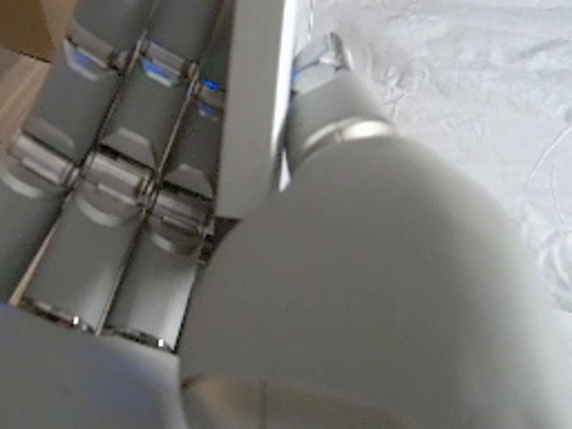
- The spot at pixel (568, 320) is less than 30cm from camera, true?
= No.
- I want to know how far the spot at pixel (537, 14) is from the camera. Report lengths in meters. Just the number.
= 1.054
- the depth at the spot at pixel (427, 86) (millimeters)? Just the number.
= 944
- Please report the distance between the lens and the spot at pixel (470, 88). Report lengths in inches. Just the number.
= 37.2
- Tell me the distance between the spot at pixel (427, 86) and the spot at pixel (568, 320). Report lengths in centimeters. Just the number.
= 42.4
